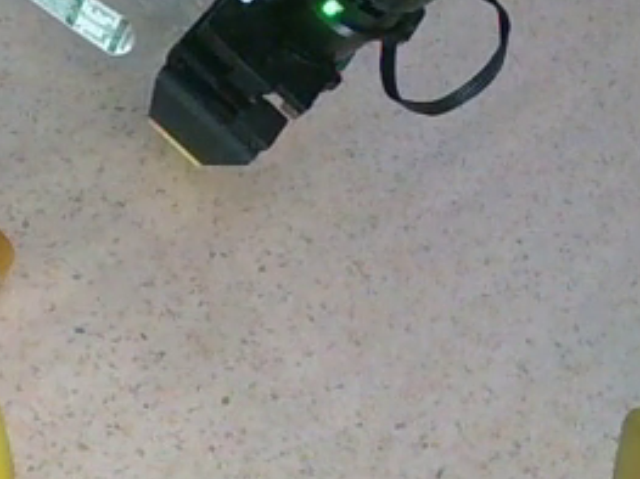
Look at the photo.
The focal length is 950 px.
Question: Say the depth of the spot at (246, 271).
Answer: 48.3 centimetres

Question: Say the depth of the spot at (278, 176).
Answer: 51.4 centimetres

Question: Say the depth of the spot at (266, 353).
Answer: 46.8 centimetres

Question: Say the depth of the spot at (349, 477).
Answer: 45.7 centimetres

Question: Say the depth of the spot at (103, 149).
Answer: 48.2 centimetres

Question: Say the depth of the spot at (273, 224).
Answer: 50.0 centimetres

